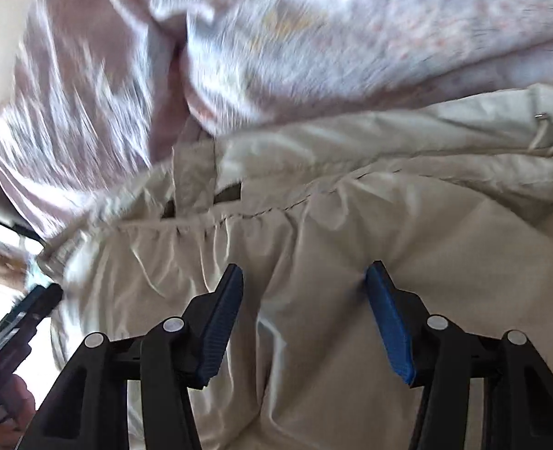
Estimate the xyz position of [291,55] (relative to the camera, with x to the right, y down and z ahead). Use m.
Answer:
(0.009, -0.118, 0.172)

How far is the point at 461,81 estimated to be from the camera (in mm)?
162

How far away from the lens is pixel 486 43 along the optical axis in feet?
0.370

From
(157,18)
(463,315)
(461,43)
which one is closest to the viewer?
(463,315)

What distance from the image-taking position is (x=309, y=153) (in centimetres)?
16.6

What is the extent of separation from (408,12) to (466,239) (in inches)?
5.41

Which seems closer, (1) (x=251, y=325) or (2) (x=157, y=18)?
(1) (x=251, y=325)

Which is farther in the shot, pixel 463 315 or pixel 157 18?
pixel 157 18

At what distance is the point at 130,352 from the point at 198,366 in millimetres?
24

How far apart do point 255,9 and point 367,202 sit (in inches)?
6.34

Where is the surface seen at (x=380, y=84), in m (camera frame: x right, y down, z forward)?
(0.074, -0.100, 0.175)

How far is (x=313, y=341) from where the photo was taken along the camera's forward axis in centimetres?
11.3

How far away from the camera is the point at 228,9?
0.547 ft

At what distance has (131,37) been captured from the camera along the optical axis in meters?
0.196

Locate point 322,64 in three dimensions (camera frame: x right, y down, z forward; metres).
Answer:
(0.030, -0.111, 0.171)

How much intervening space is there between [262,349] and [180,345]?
5.4 cm

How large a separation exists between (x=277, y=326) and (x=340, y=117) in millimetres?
127

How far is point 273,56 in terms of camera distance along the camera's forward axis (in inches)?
6.98

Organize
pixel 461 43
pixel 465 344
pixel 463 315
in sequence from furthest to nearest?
pixel 461 43 > pixel 463 315 > pixel 465 344

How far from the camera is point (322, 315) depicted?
0.115 m

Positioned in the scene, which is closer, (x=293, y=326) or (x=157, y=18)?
(x=293, y=326)

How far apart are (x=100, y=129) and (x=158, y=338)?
0.296 m

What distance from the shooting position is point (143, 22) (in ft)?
0.614
